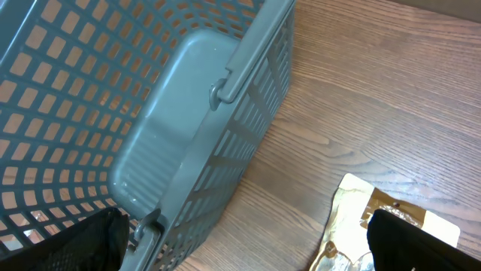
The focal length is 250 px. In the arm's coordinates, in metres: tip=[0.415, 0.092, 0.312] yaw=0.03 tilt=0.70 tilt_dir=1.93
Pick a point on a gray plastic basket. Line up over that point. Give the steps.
Gray plastic basket: at (144, 81)
Spot straight below the gripper: (291, 195)
Offset right in the picture ≈ -0.248 m
Offset up in the picture ≈ 0.194 m
Picture right, in the arm's axes = (cos(yaw), sin(yaw)) = (cos(0.03), sin(0.03)) = (1.000, 0.030)
Picture up, in the arm's axes = (-sin(yaw), cos(yaw)) = (-0.030, 1.000)
Move = offset right × picture right + offset up × picture up = -0.248 × (1.000, 0.030) + 0.194 × (-0.030, 1.000) = (-0.254, 0.187) m
New position = tip + move = (0.415, 0.092) + (-0.254, 0.187) = (0.161, 0.279) m
Length of the move = √((-0.254)² + 0.187²) = 0.315 m
Already lined up (within 0.02 m)? 0.315 ≥ 0.02, so no
